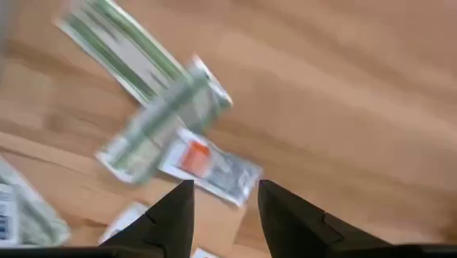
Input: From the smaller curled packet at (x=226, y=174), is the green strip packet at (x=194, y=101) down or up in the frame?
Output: Up
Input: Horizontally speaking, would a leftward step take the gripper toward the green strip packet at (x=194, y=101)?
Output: Yes
